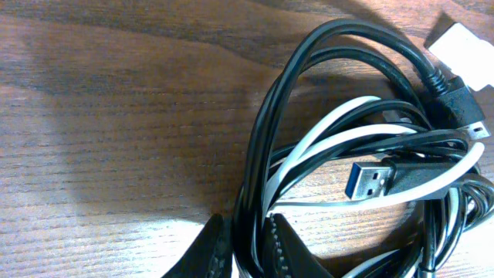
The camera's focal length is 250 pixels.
The distance between the lens and the black USB plug at pixel (384, 177) is 8.4 cm.
The breadth of the black USB plug at pixel (384, 177) is about 1.2 cm.
